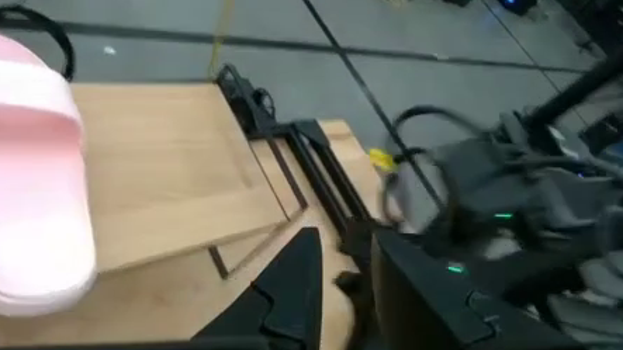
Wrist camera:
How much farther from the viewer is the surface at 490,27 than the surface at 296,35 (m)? 2.440
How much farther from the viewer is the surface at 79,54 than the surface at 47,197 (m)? 1.391
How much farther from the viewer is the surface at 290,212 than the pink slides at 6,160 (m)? 0.192
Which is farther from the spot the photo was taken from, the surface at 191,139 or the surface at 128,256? surface at 191,139
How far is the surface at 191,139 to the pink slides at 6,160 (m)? 0.196
